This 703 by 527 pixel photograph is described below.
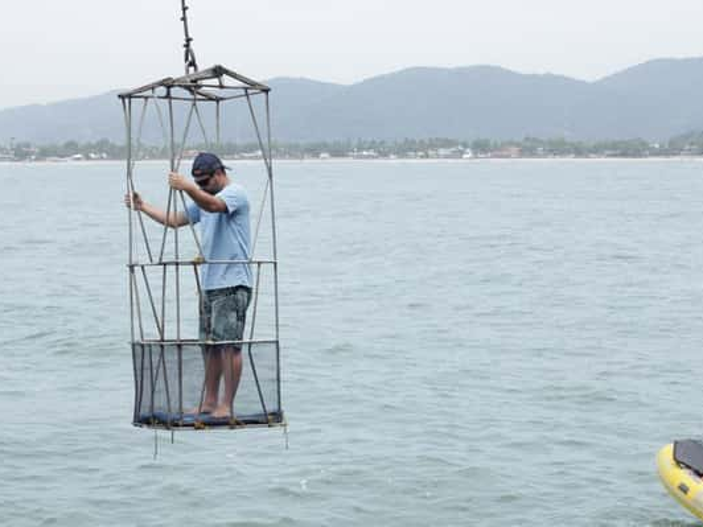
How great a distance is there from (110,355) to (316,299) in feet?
38.0

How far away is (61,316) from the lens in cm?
3676

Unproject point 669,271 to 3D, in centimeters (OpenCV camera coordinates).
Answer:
(1139, 28, 4760)

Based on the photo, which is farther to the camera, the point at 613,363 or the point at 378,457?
the point at 613,363

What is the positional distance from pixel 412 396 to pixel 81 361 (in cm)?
824

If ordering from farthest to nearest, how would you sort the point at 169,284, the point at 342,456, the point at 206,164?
the point at 169,284 > the point at 342,456 > the point at 206,164

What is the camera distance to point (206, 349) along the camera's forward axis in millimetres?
11129

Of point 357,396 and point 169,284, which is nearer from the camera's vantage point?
point 357,396

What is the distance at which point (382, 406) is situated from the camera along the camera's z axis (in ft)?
77.6

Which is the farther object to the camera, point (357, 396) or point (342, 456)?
point (357, 396)

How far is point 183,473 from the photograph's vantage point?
63.4 ft

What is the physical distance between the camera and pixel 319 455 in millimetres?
20436

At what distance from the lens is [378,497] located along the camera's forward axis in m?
18.0

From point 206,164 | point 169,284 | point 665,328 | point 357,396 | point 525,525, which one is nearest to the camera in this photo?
point 206,164

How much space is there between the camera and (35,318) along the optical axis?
119ft

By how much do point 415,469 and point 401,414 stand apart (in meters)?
3.68

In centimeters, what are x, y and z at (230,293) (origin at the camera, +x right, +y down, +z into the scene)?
(-100, 25, 1096)

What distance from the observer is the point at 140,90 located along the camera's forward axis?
33.0 feet

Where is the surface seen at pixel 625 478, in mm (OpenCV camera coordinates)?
(3880, 3048, 18793)

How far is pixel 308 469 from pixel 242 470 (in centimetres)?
97

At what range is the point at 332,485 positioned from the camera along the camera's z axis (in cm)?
1869

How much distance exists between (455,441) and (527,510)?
355 cm

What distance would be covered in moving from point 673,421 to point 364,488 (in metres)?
6.59
